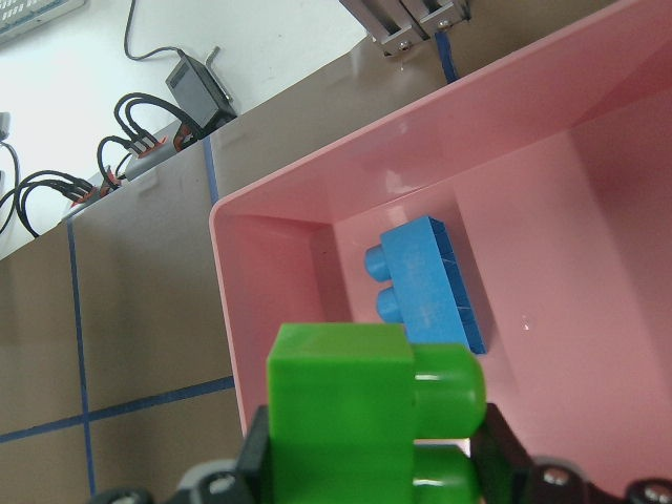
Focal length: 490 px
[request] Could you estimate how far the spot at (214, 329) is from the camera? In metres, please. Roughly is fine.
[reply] Close to 0.45 metres.
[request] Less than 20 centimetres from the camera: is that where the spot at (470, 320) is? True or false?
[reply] false
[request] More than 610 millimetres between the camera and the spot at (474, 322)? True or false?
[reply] false
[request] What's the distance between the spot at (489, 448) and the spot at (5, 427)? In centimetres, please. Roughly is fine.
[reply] I'd say 72 centimetres.
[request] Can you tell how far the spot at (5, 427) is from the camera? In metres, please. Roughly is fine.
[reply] Estimated at 0.63 metres.
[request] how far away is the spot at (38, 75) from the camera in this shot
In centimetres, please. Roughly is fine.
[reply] That's 83 centimetres.
